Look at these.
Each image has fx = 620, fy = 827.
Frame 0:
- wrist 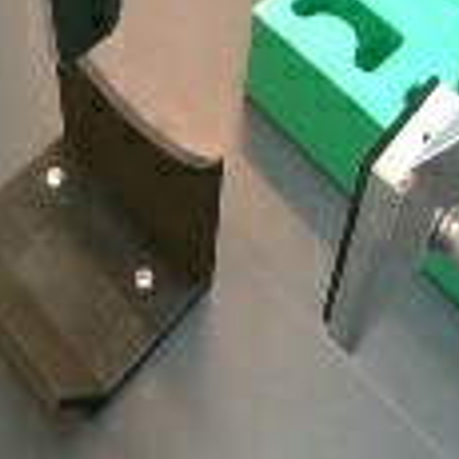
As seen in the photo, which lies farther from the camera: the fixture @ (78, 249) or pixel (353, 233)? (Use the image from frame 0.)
fixture @ (78, 249)
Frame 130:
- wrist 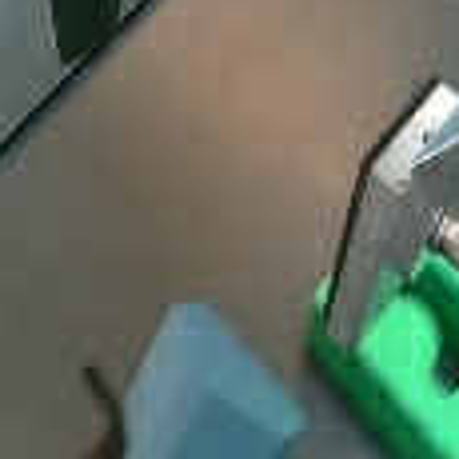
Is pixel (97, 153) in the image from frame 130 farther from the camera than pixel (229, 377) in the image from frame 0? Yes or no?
yes
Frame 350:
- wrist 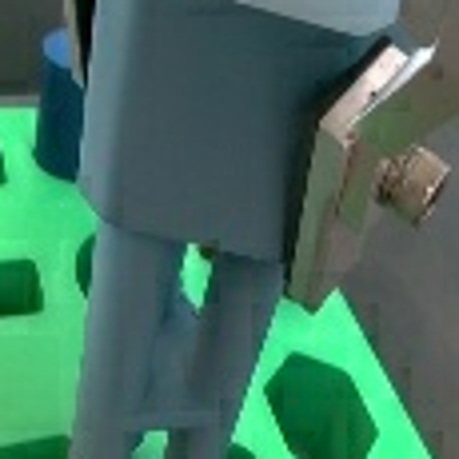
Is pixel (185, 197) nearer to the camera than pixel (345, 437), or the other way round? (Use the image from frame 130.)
pixel (345, 437)
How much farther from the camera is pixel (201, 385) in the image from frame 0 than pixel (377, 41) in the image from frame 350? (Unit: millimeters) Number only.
191
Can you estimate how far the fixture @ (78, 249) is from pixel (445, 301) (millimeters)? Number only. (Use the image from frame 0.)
204
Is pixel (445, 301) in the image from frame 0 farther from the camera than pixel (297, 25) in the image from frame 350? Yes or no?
yes
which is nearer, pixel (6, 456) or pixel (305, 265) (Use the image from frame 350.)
pixel (305, 265)
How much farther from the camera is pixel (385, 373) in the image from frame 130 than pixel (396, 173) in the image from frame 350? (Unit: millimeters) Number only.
187
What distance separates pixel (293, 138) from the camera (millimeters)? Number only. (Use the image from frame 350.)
128
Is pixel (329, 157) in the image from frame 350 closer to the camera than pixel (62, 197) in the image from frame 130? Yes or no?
yes
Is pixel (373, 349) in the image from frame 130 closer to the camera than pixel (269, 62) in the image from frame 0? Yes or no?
yes
